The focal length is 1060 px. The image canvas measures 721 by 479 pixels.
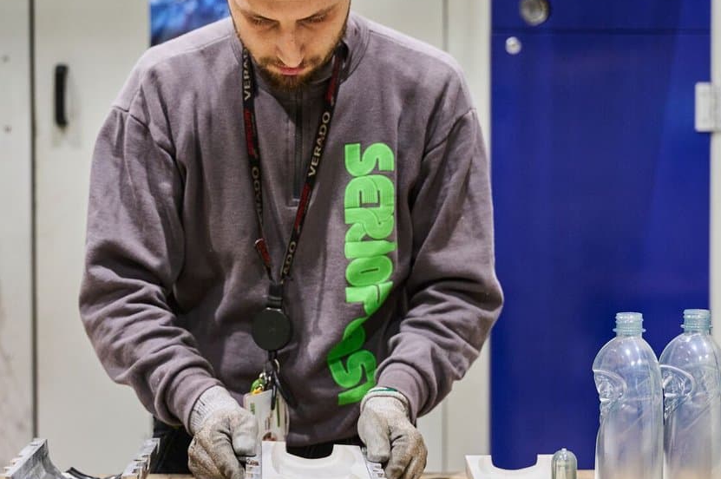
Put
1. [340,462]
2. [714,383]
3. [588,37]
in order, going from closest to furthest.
[714,383], [340,462], [588,37]

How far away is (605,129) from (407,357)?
1.35 metres

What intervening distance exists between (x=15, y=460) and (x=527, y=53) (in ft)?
5.85

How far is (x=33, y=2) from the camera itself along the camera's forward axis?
2.76m

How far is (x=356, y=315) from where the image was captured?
5.65ft

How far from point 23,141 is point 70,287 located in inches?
15.7

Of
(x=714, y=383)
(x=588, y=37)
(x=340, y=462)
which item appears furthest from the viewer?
(x=588, y=37)

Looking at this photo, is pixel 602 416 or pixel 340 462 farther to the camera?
pixel 340 462

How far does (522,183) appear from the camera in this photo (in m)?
2.78

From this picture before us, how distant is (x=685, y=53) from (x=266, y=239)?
153 cm

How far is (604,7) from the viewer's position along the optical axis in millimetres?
2754

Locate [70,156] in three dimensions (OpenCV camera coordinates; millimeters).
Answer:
(-755, -216, 2774)

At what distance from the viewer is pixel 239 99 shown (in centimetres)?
173

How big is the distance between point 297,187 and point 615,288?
132 cm

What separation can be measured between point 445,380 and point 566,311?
1.17m

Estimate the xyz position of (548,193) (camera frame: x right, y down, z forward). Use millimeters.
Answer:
(495, -120, 2778)

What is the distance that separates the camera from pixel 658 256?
2.79 metres

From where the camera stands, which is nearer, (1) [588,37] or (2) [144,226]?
(2) [144,226]

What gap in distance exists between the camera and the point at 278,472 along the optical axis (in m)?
1.41

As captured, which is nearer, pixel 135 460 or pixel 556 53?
pixel 135 460

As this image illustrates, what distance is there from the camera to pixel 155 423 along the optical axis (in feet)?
6.11

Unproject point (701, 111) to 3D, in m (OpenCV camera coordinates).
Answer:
(0.89, -0.34, 2.76)

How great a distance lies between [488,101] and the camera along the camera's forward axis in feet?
9.09
